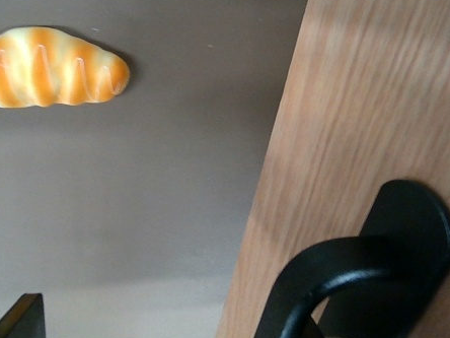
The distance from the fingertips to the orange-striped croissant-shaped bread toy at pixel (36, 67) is 0.20 meters.
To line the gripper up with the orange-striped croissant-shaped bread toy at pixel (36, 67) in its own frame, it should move 0.10 meters left and 0.09 meters up.
